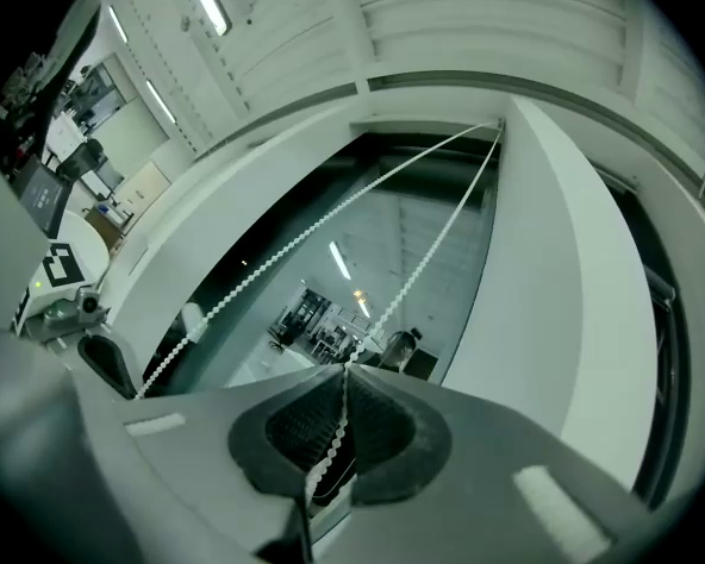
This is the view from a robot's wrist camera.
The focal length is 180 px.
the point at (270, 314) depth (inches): 33.7
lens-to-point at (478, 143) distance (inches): 27.8
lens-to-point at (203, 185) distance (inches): 53.5
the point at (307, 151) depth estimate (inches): 26.7
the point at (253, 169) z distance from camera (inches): 21.0
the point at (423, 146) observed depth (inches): 35.3
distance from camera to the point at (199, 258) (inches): 19.7
